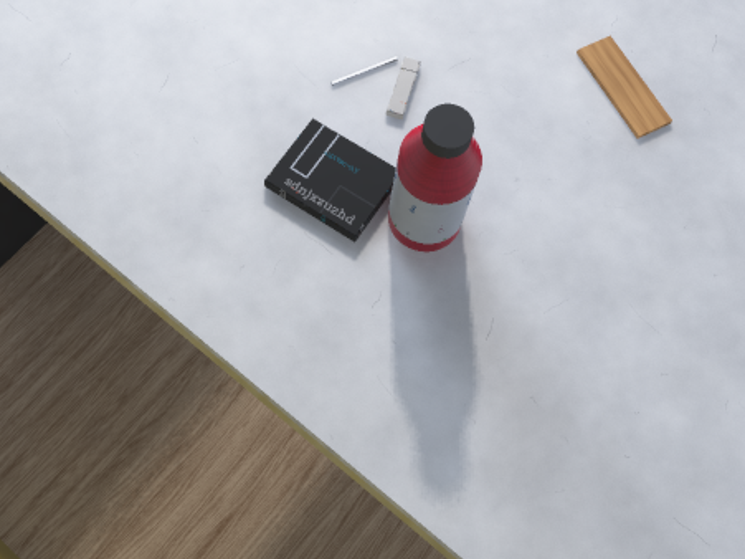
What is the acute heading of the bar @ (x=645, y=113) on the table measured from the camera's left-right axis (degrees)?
63

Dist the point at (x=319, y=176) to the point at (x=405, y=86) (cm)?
10.1

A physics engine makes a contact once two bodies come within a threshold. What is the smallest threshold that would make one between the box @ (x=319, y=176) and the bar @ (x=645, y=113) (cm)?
17.5

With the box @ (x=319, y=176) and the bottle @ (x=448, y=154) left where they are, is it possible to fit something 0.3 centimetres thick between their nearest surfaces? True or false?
True

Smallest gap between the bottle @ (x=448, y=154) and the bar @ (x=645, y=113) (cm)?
14.8

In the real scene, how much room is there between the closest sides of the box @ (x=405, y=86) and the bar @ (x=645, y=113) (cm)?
12.3

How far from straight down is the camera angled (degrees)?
21

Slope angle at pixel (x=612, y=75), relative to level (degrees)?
0

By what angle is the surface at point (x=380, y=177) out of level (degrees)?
0

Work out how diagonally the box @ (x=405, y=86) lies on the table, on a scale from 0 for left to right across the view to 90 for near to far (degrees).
73

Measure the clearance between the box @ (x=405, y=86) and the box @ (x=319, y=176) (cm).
3.8

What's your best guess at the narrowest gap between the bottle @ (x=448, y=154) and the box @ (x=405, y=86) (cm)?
5.5

